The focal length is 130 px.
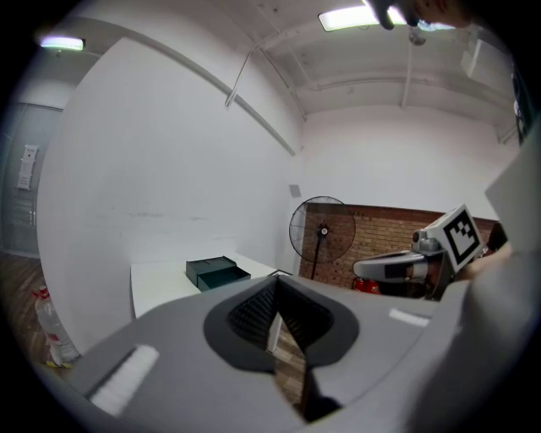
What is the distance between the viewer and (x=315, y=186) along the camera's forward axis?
1.785m

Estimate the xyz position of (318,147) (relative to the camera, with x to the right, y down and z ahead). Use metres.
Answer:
(0.741, -1.090, 1.828)

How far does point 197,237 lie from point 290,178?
1.483 m

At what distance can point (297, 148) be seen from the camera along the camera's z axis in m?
1.847

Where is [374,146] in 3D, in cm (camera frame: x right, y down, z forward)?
(143.6, -97.2, 137.6)

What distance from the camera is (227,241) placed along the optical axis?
1.043 metres

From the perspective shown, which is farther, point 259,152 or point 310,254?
point 310,254

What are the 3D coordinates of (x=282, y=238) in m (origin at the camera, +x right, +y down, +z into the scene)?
(0.157, 0.321, 1.802)

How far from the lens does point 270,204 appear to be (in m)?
1.510

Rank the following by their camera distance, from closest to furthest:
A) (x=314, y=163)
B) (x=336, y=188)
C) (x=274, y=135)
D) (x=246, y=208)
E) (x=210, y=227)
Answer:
(x=210, y=227) → (x=246, y=208) → (x=274, y=135) → (x=336, y=188) → (x=314, y=163)

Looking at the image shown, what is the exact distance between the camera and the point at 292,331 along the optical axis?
0.270 ft

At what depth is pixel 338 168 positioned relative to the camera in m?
1.630

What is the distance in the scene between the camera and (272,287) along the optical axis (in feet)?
0.321

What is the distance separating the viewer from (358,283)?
1.364 m

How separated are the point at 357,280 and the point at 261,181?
69.83 inches

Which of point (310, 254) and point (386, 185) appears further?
point (310, 254)

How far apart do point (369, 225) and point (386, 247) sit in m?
0.381

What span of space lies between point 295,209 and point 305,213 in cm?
21.0

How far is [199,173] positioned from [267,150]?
0.867 metres

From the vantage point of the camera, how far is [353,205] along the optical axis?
158.5cm

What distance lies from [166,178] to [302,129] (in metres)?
2.211

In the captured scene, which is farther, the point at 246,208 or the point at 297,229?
the point at 297,229

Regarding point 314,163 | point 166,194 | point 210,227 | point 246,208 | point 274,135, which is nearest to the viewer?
point 166,194
